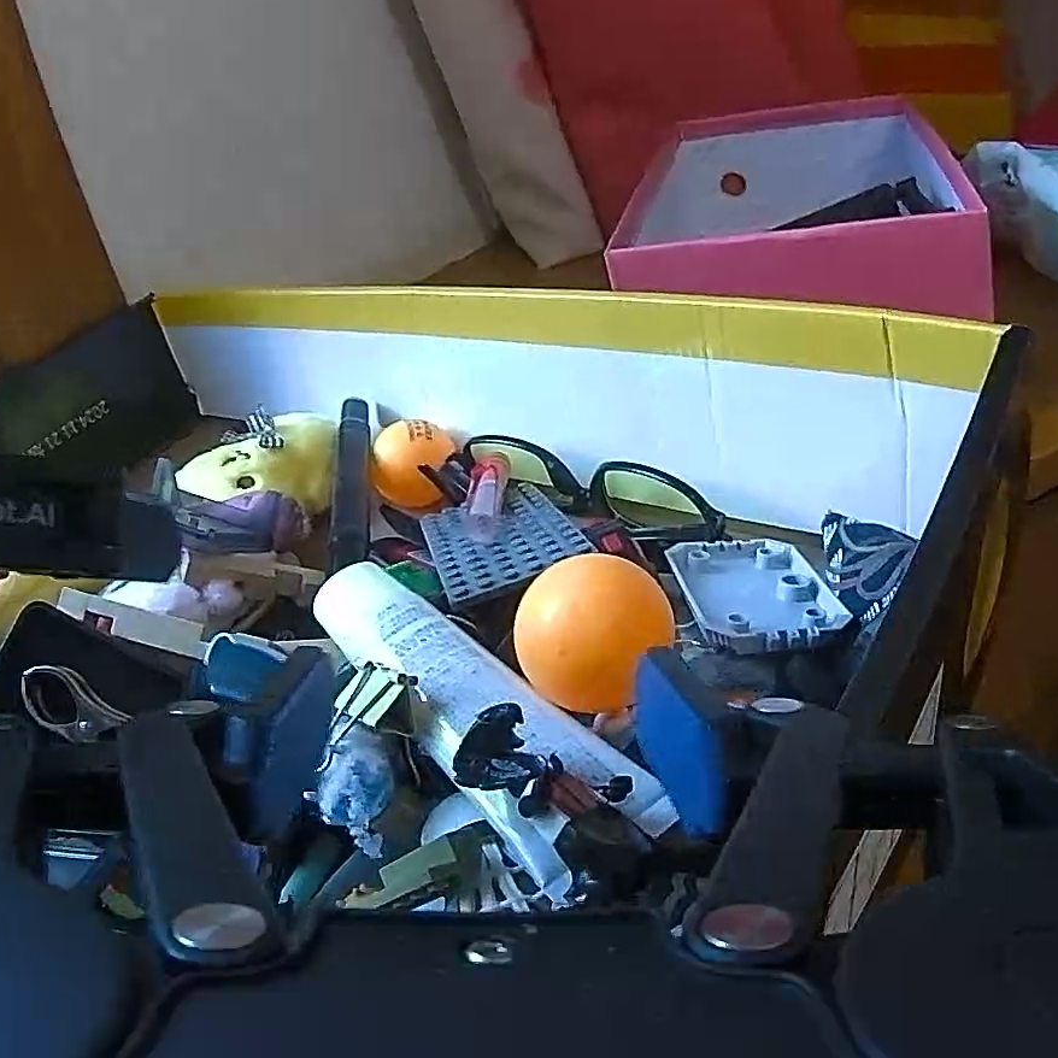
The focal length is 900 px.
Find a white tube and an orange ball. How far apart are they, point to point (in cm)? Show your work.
White tube: pixel (470, 679), depth ≈ 22.2 cm
Orange ball: pixel (593, 633), depth ≈ 20.9 cm
Gap across the image ≈ 3.3 cm
Depth gap = 22.2 − 20.9 = 1.3 cm
Straight-line distance = √(gap across the image² + depth gap²) = √(3.3² + 1.3²) = 3.5 cm
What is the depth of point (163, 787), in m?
0.074
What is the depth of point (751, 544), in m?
0.295
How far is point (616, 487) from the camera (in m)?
0.340
